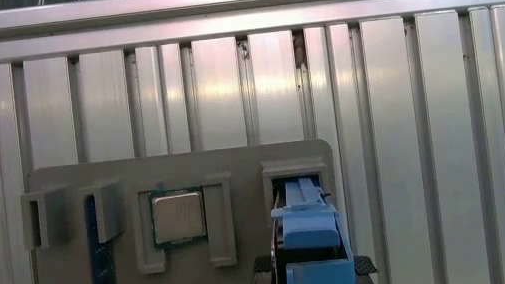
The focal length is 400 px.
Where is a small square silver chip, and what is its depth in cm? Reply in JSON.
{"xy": [177, 212], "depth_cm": 25.7}
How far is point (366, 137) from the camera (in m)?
0.282
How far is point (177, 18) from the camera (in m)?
0.285
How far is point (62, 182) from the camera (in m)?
0.265
